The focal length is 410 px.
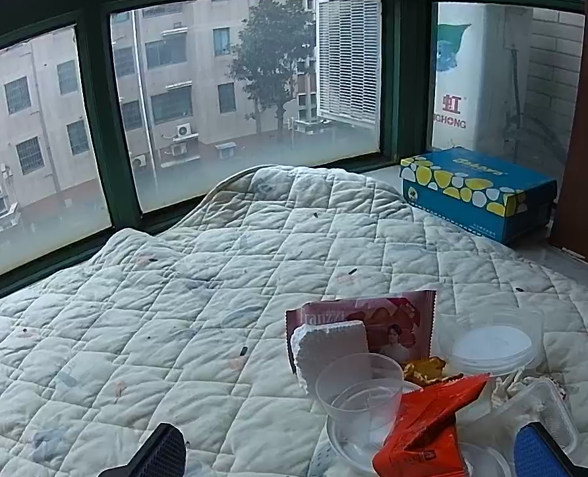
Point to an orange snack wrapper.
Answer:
(423, 435)

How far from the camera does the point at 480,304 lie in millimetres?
424

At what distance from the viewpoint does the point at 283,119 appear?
2.650ft

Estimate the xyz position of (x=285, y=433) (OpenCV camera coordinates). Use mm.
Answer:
(-10, 157, 303)

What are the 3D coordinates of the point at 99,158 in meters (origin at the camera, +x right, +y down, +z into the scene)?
(-0.330, -0.146, 0.626)

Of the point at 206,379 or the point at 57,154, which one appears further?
the point at 57,154

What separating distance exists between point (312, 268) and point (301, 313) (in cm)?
17.7

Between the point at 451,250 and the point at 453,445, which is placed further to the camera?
the point at 451,250

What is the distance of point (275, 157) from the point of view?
832mm

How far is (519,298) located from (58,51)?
30.32 inches

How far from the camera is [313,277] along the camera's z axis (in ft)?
1.672

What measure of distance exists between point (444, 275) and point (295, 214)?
11.01 inches

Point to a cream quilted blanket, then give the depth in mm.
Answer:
(189,340), 423 mm

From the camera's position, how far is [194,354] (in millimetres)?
400

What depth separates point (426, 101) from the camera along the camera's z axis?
2.886 ft

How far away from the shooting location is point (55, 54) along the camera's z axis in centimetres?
53.7

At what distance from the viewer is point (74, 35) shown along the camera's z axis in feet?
1.756

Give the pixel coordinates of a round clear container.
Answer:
(492, 346)

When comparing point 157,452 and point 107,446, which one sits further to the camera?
point 107,446

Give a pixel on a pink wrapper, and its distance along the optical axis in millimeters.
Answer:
[387,320], 346 millimeters

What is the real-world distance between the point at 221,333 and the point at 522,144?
108.3 cm

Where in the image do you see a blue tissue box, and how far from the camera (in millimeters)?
[479,192], 541 millimeters
